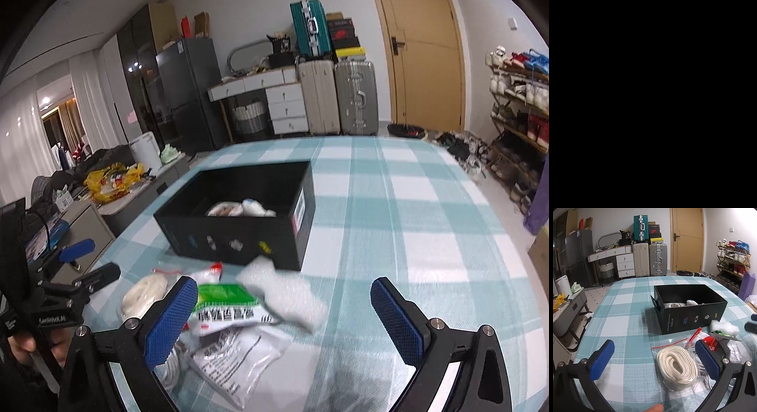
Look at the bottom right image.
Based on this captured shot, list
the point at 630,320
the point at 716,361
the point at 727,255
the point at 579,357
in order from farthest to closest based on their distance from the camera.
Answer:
1. the point at 727,255
2. the point at 630,320
3. the point at 579,357
4. the point at 716,361

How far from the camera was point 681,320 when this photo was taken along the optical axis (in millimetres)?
201

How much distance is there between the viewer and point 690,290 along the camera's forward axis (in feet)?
0.961

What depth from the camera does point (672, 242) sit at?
1881 mm

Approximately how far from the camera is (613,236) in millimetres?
1541

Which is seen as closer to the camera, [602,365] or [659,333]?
[602,365]

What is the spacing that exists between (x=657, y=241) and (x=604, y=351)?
203.2 centimetres

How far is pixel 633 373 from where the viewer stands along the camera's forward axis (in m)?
0.142

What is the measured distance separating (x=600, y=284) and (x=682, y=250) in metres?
2.116

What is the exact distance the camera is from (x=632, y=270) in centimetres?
178.4

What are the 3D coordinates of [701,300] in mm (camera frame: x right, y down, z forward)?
(164, -34, 312)

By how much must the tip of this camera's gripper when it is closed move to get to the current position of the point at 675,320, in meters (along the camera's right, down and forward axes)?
(0.042, -0.016, 0.067)

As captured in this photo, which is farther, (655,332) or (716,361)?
(655,332)

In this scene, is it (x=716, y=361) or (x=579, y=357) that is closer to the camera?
(x=716, y=361)

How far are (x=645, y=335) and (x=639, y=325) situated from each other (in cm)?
3.5

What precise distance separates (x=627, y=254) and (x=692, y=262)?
1681mm

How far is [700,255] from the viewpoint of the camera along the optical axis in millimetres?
2103

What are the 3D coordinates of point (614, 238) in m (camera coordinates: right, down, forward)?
(-0.895, -1.594, 1.569)

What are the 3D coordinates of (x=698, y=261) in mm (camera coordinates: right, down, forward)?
(1207, -1335, 2217)

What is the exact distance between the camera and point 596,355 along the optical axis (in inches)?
2.71

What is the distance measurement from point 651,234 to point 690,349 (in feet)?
6.698

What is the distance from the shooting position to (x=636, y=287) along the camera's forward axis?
1.472ft

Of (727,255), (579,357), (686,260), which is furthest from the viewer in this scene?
(686,260)

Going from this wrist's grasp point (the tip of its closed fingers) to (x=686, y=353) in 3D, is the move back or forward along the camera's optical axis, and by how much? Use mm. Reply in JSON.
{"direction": "forward", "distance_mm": 22}

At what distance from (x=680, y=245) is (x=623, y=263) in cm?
143.2

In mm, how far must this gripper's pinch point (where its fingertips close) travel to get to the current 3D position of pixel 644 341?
82

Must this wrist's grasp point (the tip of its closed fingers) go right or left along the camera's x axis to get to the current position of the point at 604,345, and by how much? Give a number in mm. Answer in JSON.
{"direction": "left", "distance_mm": 54}
